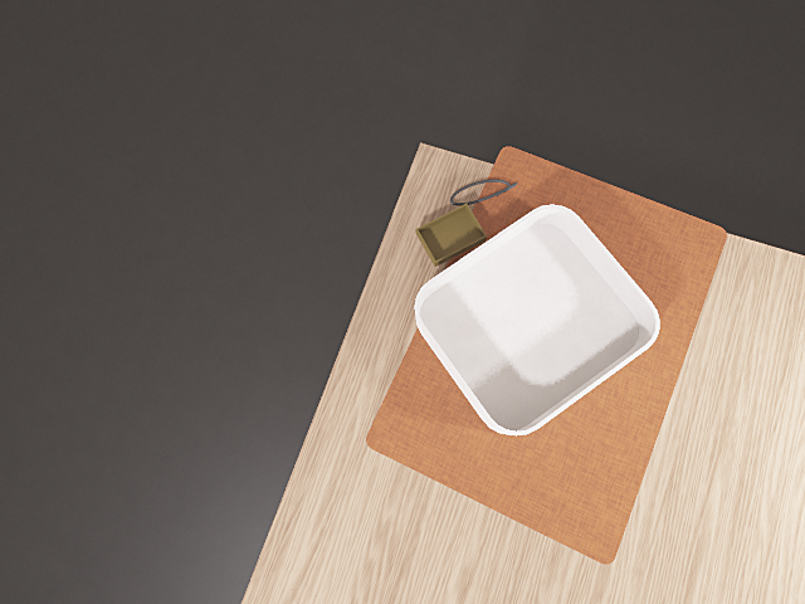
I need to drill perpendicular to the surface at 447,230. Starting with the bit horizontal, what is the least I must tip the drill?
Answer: 90°
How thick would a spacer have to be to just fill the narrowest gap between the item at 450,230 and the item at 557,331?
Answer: 1.6 cm
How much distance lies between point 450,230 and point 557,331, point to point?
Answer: 22.9 cm
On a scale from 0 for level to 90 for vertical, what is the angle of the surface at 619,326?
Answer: 0°
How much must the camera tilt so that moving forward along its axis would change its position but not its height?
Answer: 76°
